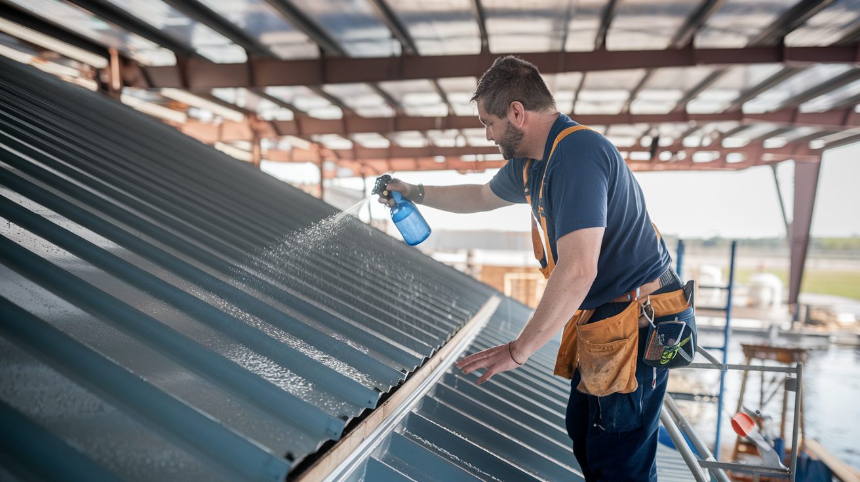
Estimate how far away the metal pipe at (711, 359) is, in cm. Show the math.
Edges: (696, 348), (726, 370)
Physical size: about 22.0 cm
Size in the image = sqrt((726 - 696)^2 + (370 - 348)^2) = 37 px
Focal length: about 550 px
Depth = focal length * physical size / size in the image = 550 * 22.0 / 37 = 327.0 cm
